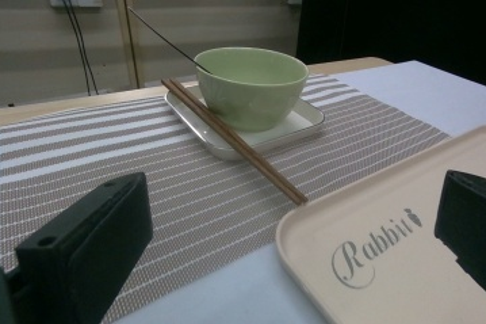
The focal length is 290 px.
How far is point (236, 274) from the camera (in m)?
0.187
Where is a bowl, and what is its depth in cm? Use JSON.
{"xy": [251, 86], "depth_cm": 26.5}
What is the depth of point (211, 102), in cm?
30.1
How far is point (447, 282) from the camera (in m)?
0.196
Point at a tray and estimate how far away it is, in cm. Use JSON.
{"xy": [378, 277], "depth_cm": 19.3}
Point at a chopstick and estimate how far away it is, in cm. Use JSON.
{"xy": [196, 106], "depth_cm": 32.0}
